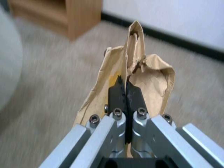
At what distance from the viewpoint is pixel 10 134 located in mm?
274

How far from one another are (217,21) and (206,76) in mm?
203

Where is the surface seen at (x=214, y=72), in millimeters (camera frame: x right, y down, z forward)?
(541, -47, 601)

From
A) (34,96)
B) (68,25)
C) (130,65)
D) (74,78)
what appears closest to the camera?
(130,65)

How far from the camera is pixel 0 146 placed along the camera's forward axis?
0.256 meters

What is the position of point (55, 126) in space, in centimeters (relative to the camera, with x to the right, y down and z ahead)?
(-15.3, 8.4, 30.2)

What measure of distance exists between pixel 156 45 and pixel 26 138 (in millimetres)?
659

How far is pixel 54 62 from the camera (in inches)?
18.68

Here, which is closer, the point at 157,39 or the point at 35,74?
the point at 35,74

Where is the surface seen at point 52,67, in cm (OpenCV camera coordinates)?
(-23.8, -5.0, 45.2)

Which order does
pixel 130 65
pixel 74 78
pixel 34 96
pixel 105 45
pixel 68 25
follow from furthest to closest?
pixel 105 45 > pixel 68 25 > pixel 74 78 > pixel 34 96 > pixel 130 65

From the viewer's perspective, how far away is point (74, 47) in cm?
57.7

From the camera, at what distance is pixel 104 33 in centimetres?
69.4

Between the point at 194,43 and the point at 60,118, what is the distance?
0.716 m

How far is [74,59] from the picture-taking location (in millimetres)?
511

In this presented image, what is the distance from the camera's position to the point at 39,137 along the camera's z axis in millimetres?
279

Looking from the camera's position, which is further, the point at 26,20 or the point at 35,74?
the point at 26,20

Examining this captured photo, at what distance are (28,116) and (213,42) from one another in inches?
33.20

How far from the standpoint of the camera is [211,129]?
368 millimetres

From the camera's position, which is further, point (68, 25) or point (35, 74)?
point (68, 25)

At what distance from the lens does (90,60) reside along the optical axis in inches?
20.52

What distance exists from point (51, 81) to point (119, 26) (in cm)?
51.1

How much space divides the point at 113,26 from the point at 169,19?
1.088ft
